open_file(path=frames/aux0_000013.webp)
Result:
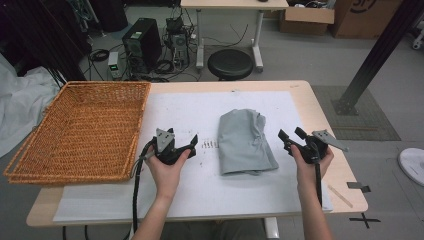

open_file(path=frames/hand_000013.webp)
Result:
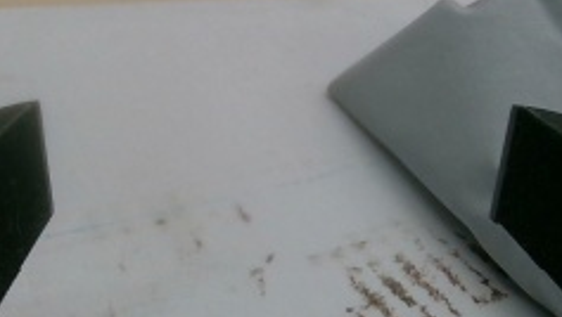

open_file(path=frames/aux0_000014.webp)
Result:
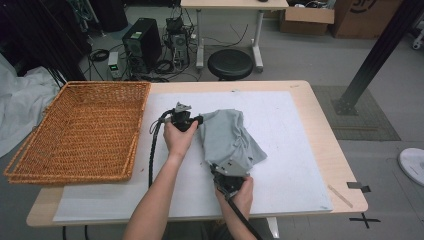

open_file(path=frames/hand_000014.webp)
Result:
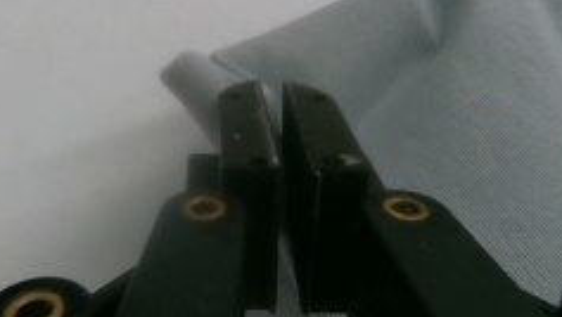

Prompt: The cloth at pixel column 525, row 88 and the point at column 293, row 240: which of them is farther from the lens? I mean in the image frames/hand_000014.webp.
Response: cloth at pixel column 525, row 88

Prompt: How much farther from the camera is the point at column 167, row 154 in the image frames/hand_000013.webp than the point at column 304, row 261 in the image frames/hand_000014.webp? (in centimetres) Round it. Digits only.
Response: 14

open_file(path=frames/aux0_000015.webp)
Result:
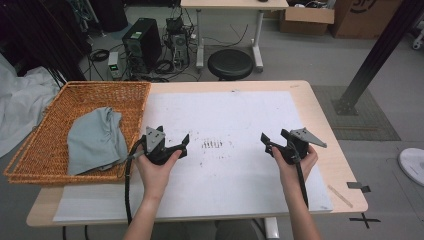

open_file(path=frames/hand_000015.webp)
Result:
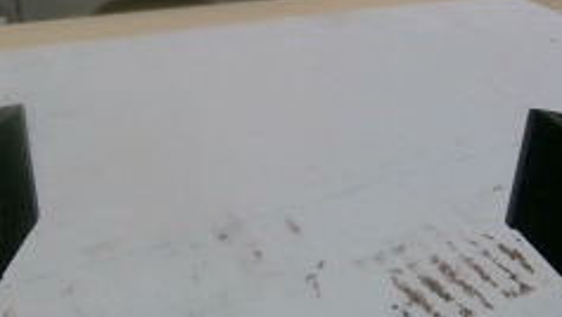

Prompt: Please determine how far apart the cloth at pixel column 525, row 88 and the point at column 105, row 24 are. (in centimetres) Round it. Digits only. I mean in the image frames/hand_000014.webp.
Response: 13

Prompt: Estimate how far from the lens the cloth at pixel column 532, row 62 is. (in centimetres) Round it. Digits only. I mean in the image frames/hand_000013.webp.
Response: 24

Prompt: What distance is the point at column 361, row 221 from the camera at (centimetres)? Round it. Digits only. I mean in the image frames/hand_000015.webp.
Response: 24

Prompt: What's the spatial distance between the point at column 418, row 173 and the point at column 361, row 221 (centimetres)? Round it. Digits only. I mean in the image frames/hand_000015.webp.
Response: 5

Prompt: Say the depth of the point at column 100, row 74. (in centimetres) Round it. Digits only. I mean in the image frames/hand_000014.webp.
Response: 16

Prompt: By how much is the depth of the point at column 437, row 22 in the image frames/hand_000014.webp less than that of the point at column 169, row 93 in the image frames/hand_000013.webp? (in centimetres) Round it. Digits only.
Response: 11

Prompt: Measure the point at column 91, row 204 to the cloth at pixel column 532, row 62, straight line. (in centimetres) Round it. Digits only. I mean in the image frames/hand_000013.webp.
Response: 20

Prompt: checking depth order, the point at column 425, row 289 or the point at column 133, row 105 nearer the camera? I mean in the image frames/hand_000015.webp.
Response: point at column 425, row 289

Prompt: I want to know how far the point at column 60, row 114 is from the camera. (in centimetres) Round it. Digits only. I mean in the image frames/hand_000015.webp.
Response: 28

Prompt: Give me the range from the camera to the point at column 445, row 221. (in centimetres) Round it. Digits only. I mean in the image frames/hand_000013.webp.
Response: 22

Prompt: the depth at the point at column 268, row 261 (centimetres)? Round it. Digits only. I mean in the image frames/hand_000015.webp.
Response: 21

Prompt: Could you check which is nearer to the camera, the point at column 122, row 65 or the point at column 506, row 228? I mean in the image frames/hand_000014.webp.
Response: point at column 506, row 228

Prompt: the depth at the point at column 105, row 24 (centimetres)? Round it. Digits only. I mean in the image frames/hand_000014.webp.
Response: 17

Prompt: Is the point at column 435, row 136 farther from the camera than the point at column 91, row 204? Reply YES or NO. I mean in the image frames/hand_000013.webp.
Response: YES.

